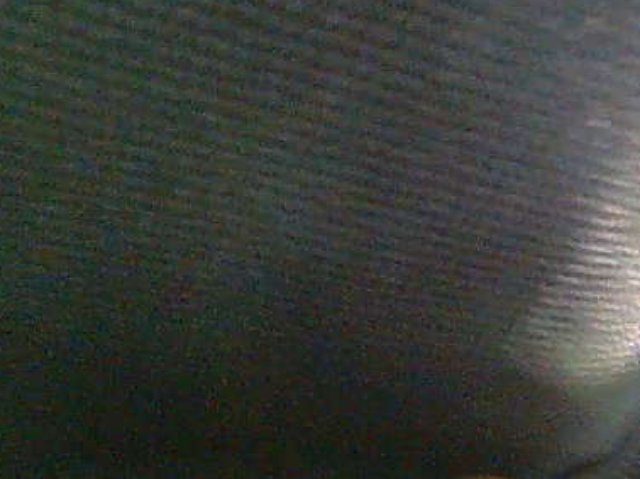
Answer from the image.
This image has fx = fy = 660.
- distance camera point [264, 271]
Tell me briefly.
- The depth is 8.2 centimeters.
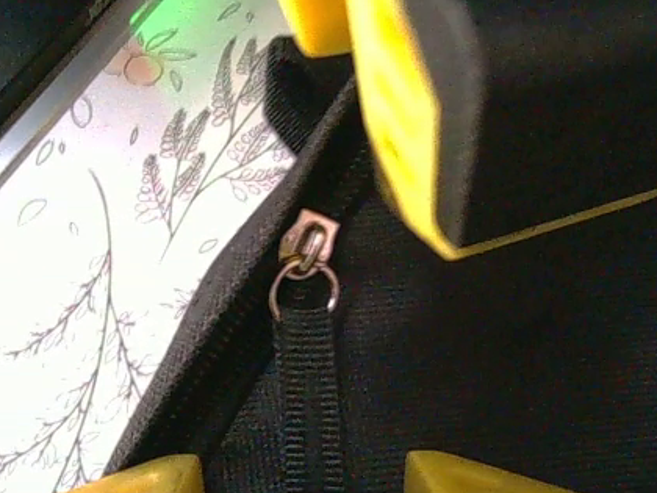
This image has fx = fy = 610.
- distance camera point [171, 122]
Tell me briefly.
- The depth is 16.6 centimeters.
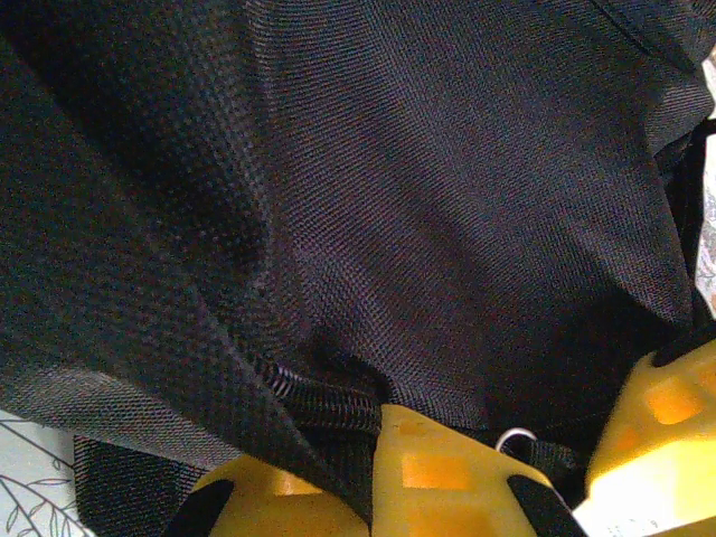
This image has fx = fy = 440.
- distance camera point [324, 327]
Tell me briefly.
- The depth is 9.3 centimeters.
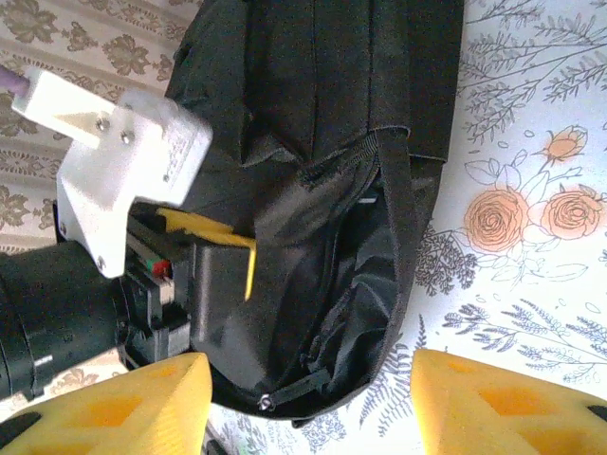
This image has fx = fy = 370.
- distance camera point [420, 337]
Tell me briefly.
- The depth is 26.1 centimeters.
